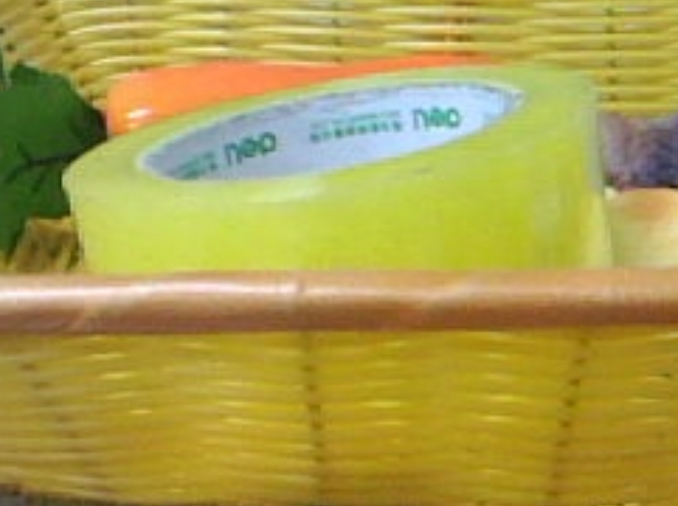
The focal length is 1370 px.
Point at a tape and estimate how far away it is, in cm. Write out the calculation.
Pixel: (429, 167)
Opposite edges: (65, 180), (597, 164)
Span in pixels = √((597 − 65)² + (180 − 164)²) = 532 px
Physical span ≈ 10.7 cm
Depth = focal length × physical span / span in pixels = 1370 × 10.7 / 532 = 27.6 cm
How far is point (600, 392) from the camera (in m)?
0.230
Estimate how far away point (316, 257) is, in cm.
24.5
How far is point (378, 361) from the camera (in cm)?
22.3
